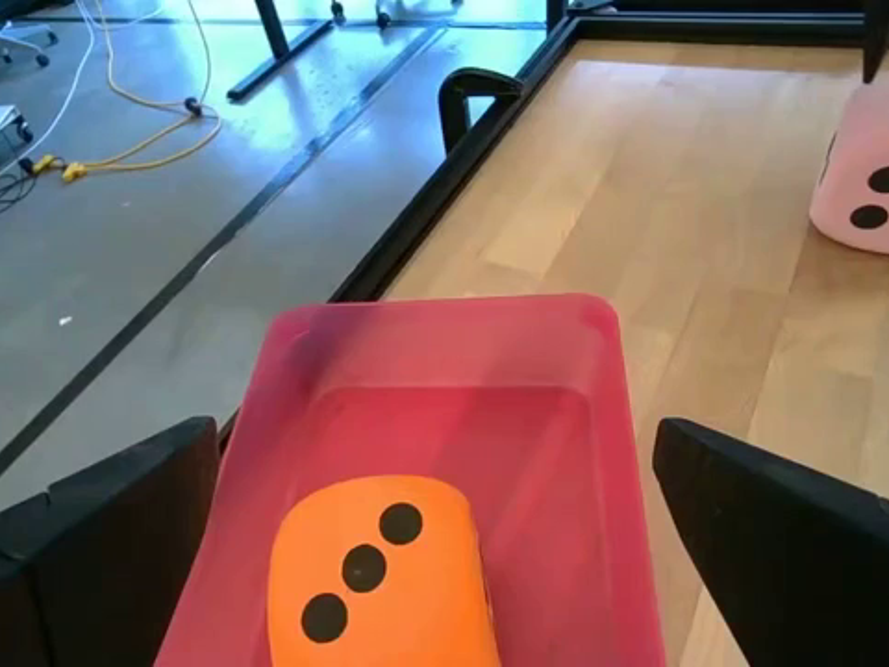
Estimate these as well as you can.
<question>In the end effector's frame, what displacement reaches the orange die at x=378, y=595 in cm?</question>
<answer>left 0.9 centimetres / down 10.2 centimetres / forward 7.2 centimetres</answer>
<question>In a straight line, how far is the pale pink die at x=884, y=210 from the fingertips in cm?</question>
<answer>around 40.4 centimetres</answer>
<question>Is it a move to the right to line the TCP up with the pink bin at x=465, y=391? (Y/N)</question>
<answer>Y</answer>
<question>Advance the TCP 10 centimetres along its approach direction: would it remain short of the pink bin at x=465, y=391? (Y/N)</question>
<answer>Y</answer>
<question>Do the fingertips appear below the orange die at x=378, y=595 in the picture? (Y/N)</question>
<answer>N</answer>
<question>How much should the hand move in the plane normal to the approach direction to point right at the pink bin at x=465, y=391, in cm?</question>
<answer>right 4.7 centimetres / down 10.5 centimetres</answer>
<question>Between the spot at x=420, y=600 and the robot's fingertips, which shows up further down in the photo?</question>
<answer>the spot at x=420, y=600</answer>
